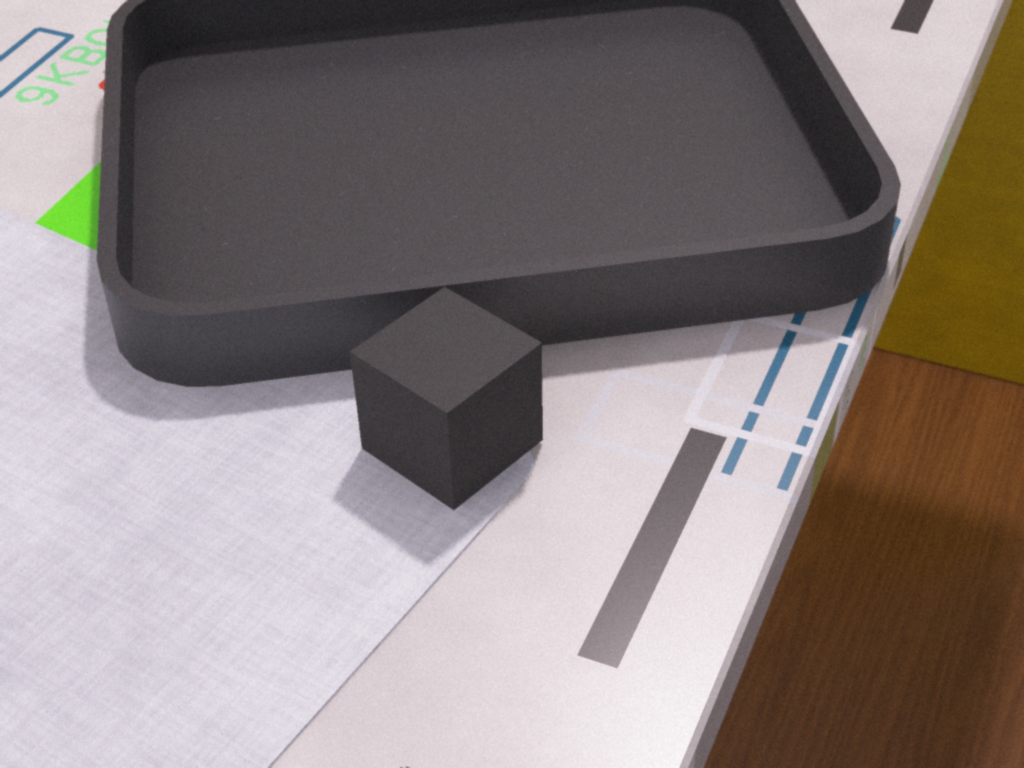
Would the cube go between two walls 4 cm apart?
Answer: No.
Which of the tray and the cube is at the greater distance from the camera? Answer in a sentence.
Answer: The tray is deeper.
